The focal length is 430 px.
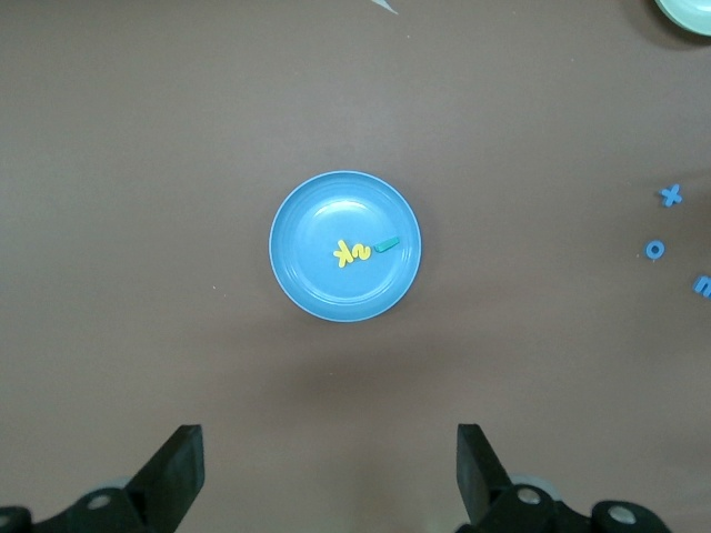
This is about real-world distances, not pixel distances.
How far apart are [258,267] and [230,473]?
1.023ft

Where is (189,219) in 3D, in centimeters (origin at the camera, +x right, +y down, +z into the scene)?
(-22.7, -7.0, 57.5)

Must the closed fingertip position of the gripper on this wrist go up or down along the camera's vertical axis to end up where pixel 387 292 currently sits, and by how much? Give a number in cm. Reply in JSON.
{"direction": "up", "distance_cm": 3.4}

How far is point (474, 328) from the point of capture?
602 mm

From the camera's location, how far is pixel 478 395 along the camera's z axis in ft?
2.024

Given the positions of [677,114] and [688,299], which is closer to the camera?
[677,114]

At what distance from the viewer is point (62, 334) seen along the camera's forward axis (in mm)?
596

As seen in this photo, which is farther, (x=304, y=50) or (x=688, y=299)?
(x=688, y=299)

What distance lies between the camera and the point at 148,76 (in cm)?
54.7

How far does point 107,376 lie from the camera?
60.6 centimetres

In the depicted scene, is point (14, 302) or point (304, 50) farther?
point (14, 302)

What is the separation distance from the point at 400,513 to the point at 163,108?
66.2 centimetres

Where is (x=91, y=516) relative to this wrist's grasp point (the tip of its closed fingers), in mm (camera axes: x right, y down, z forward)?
(-51, -6, -66)

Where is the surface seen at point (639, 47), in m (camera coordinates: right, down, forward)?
(0.361, -0.289, 0.549)

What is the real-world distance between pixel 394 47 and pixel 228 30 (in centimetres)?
21.2

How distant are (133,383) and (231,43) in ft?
1.577

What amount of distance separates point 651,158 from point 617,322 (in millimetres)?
228

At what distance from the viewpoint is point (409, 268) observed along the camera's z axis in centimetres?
57.0

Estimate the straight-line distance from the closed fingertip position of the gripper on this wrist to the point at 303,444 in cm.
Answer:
50.3

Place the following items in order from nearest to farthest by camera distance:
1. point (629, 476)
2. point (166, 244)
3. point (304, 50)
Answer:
point (304, 50), point (166, 244), point (629, 476)

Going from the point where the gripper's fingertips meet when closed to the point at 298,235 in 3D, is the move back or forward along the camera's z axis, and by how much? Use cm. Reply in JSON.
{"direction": "forward", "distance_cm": 40.8}

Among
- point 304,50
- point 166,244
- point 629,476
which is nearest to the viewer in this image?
point 304,50

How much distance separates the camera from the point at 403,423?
622 mm

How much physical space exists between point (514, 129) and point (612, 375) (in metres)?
0.377

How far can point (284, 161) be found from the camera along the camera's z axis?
0.566 m

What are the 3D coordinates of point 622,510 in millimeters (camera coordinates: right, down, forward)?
(59, 54, 96)

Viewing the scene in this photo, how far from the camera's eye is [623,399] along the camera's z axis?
621 mm
